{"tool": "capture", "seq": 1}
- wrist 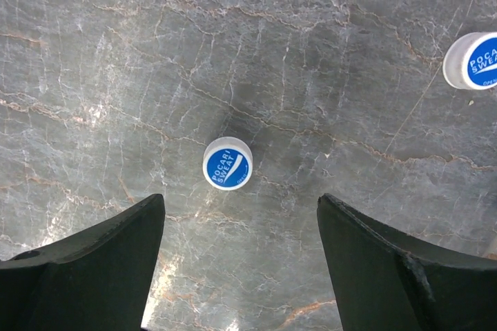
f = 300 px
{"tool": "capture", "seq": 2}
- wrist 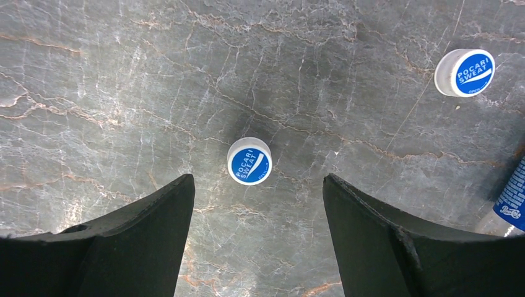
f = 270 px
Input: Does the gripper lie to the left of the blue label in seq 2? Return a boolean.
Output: True
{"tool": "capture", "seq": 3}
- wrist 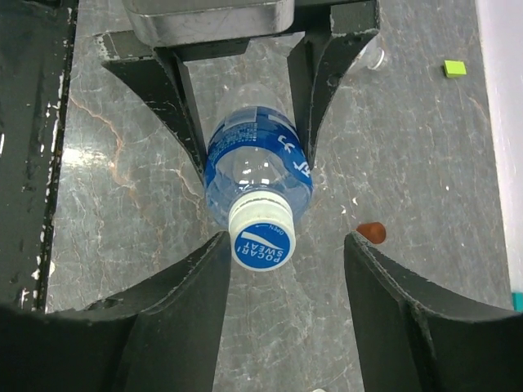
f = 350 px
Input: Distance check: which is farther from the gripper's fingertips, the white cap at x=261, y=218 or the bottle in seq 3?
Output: bottle
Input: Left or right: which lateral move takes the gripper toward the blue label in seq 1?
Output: right
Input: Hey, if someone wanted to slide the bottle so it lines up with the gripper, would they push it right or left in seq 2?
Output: left
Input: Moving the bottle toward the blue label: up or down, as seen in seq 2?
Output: up
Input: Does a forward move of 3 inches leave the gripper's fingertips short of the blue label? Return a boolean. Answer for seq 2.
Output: False
